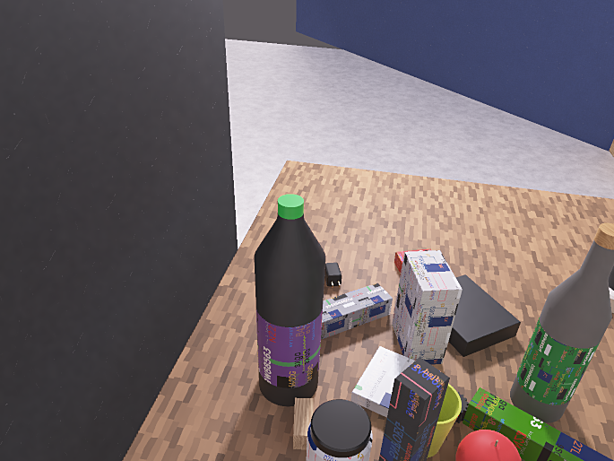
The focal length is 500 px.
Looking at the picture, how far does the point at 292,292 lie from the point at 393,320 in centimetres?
30.6

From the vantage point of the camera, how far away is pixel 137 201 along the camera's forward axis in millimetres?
920

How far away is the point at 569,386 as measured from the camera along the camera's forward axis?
650 mm

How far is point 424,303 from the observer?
703 mm

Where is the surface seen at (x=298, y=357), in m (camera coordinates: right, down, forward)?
(-0.012, 0.167, 0.654)

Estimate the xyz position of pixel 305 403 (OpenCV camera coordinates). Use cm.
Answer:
(-0.2, 23.5, 67.6)

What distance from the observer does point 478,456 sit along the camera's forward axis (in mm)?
576

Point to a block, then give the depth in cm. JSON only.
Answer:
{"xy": [301, 421], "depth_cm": 65.1}

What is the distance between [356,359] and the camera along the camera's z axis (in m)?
0.78

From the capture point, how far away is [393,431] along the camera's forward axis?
55.7 cm

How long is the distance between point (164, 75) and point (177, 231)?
0.33m

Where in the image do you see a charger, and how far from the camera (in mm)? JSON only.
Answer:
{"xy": [332, 274], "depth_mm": 919}

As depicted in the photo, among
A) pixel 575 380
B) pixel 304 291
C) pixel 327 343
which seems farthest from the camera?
pixel 327 343

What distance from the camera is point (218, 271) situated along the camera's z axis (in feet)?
4.69

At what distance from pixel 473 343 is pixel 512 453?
0.22 m

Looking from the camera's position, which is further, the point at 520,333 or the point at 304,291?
the point at 520,333

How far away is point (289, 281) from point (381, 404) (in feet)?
0.81

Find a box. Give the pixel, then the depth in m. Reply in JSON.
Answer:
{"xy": [552, 450], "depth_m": 0.609}

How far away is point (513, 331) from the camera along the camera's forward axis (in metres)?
0.82
